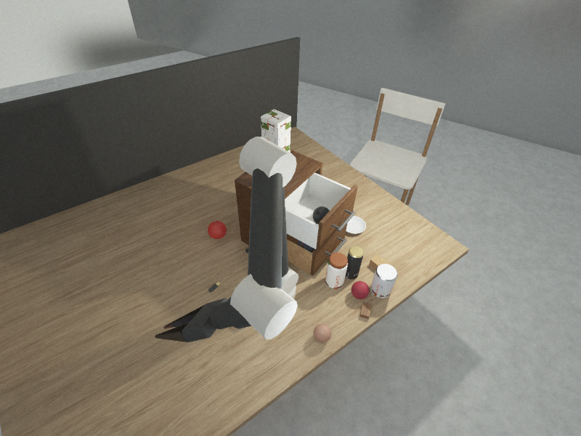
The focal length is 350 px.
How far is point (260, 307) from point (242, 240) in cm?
77.3

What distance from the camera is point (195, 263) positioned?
133.9cm

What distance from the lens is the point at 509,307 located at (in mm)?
2145

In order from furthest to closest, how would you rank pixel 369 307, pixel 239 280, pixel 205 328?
pixel 239 280, pixel 369 307, pixel 205 328

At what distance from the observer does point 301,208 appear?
1.330 metres

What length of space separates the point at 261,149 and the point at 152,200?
97.1 centimetres

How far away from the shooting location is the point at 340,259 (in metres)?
1.196

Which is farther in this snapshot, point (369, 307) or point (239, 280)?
point (239, 280)

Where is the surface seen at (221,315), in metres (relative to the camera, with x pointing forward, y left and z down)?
(0.732, 0.144, 0.203)

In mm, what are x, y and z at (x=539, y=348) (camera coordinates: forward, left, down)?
(1962, -1387, 727)

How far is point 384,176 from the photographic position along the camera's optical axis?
229.5 centimetres

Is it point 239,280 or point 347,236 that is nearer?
point 239,280

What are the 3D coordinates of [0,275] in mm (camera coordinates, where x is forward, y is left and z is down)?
(1277, 1053, 210)

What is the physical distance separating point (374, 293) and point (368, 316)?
9.9 cm

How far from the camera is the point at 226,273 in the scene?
4.292 feet

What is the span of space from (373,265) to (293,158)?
2.225 feet

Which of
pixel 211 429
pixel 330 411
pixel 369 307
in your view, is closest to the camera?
pixel 211 429

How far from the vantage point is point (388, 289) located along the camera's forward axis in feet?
3.958

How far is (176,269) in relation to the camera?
1.315m

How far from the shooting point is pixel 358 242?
4.710 feet

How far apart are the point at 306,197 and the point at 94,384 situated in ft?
3.018

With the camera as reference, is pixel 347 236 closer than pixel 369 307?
No

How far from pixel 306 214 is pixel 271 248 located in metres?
0.596
